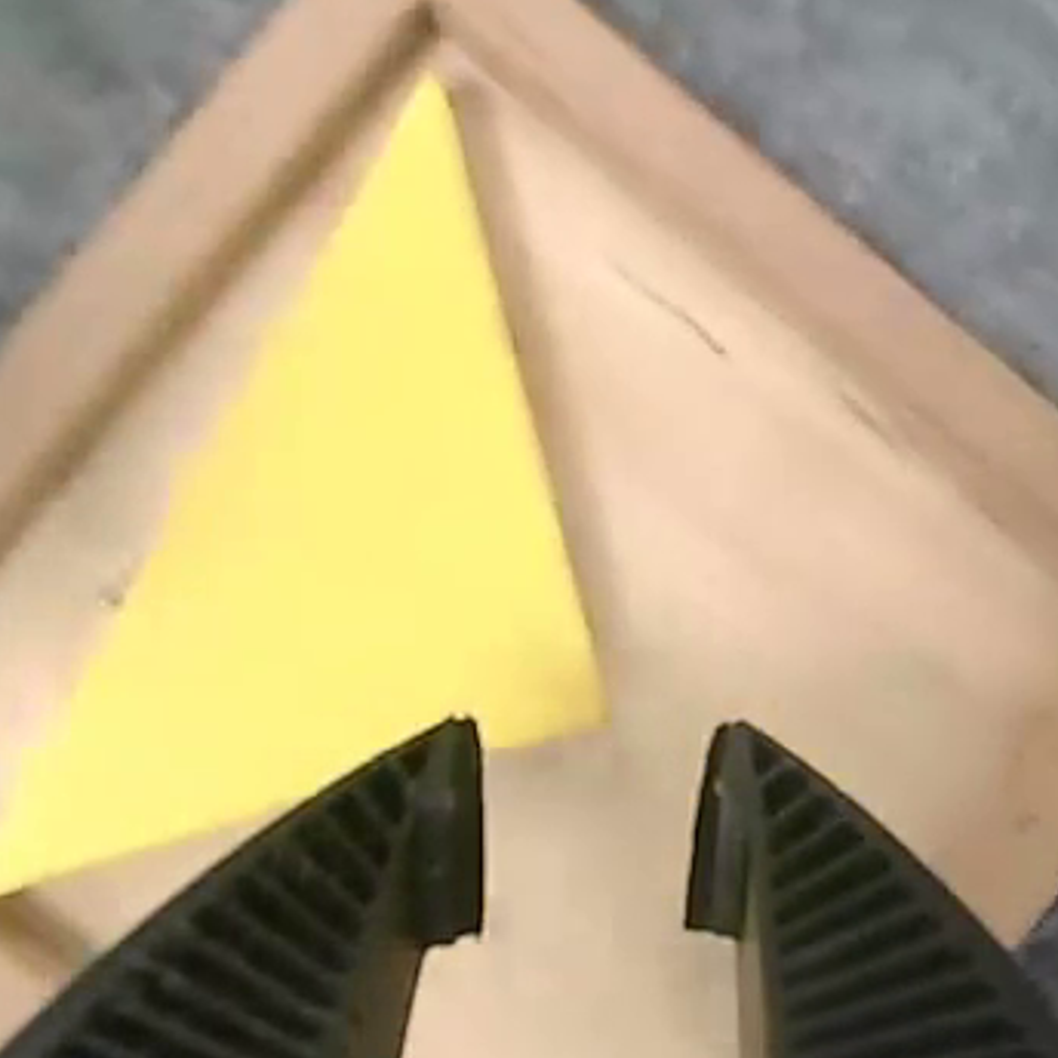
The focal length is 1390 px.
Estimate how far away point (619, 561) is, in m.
0.15
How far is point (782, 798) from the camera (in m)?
0.11
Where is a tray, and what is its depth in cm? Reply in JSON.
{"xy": [75, 352], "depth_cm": 14.6}
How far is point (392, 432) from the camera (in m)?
0.15
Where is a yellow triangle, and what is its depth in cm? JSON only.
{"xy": [352, 555], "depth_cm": 14.9}
